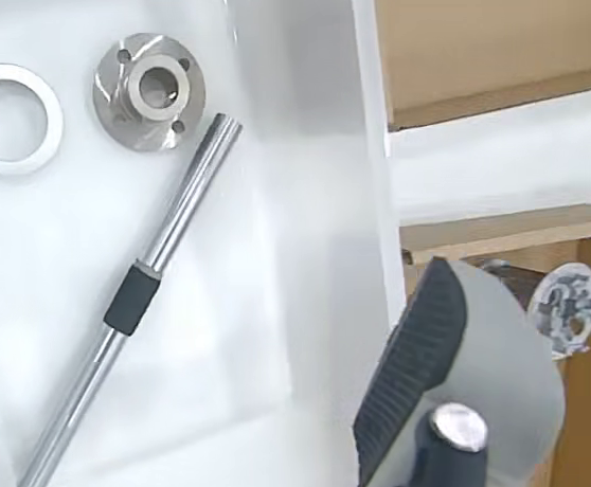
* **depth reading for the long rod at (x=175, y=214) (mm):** 268
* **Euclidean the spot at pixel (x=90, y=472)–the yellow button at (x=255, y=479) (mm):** no yellow button visible
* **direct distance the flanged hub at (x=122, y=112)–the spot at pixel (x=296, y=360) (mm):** 178
